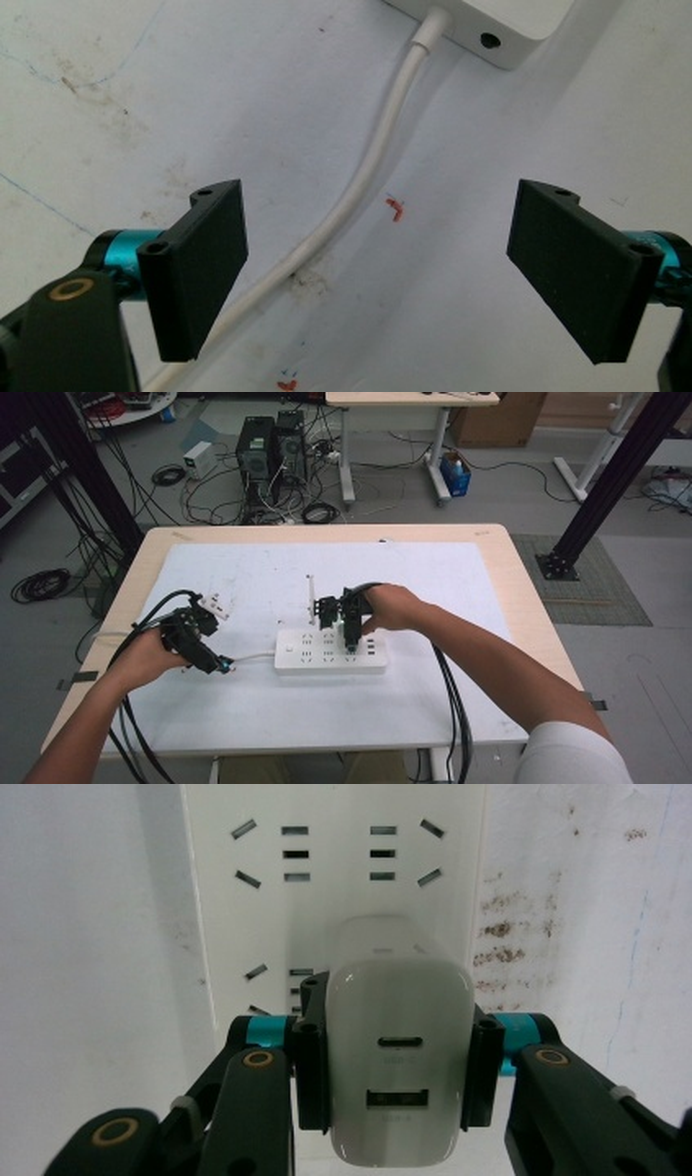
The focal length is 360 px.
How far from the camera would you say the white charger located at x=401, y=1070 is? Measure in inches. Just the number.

3.0

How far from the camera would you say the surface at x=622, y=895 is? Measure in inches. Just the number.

5.5

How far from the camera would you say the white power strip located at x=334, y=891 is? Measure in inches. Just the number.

4.1

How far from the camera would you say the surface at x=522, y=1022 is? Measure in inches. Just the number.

3.4

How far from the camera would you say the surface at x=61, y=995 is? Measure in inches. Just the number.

5.5

